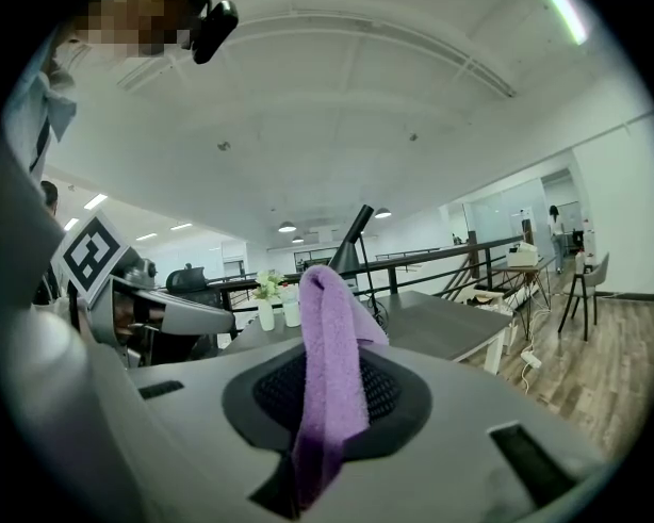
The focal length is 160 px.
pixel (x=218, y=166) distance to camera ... 8.2 ft
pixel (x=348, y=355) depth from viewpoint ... 0.2 ft
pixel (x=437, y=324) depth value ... 1.9 ft
